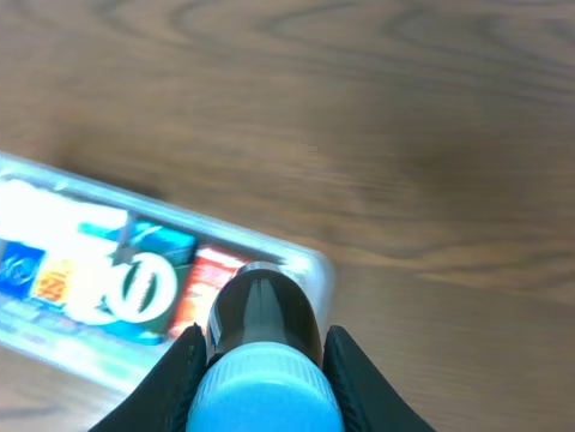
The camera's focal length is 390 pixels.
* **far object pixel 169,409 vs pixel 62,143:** Pixel 62,143.
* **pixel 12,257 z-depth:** 350 millimetres.
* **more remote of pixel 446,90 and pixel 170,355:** Pixel 446,90.
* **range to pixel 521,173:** 386 millimetres.
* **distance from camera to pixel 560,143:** 390 millimetres.
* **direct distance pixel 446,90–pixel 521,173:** 109 millimetres.
